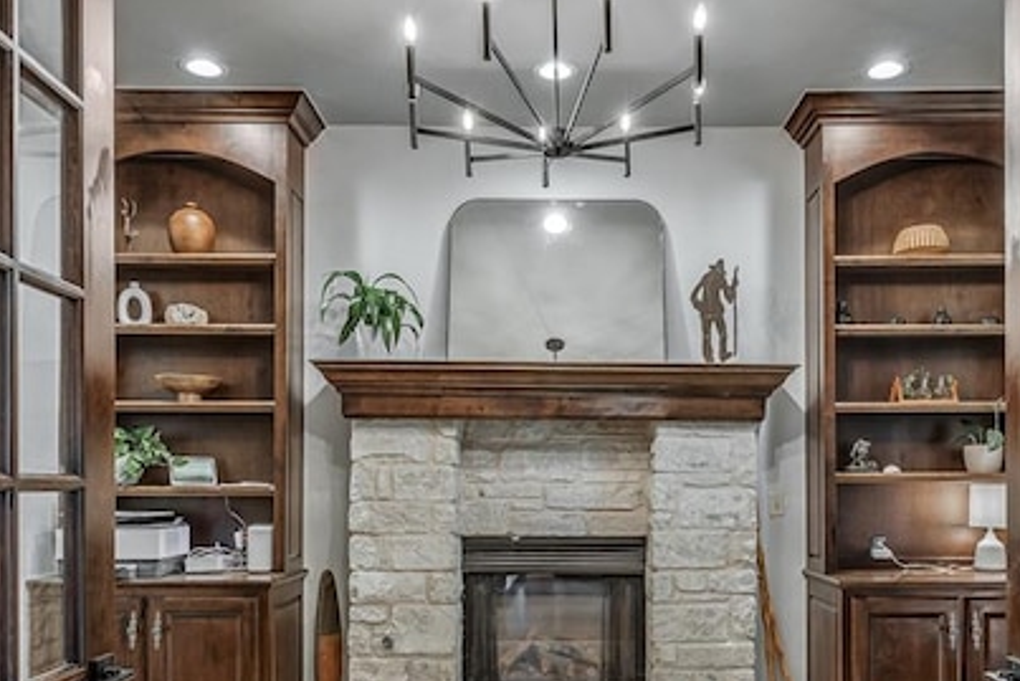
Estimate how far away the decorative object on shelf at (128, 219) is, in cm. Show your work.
Opposite edges: (129, 196), (129, 249)
Real size ≈ 24.2 cm
Size in pixels = 249 - 196 = 53 px
Focal length ≈ 1020 px
Depth = focal length * real size / size in pixels = 1020 * 24.2 / 53 = 465.7 cm
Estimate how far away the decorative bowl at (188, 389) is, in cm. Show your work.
Opposite edges: (156, 382), (222, 385)
Real size ≈ 29.0 cm
Size in pixels = sqrt((222 - 156)^2 + (385 - 382)^2) = 66 px
Depth = focal length * real size / size in pixels = 1020 * 29.0 / 66 = 448.2 cm
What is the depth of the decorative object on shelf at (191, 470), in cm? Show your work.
Opposite edges: (169, 470), (218, 470)
Real size ≈ 21.4 cm
Size in pixels = 218 - 169 = 49 px
Depth = focal length * real size / size in pixels = 1020 * 21.4 / 49 = 445.5 cm
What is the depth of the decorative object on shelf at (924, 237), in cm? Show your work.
Opposite edges: (892, 244), (950, 242)
Real size ≈ 25.1 cm
Size in pixels = sqrt((950 - 892)^2 + (244 - 242)^2) = 58 px
Depth = focal length * real size / size in pixels = 1020 * 25.1 / 58 = 441.4 cm
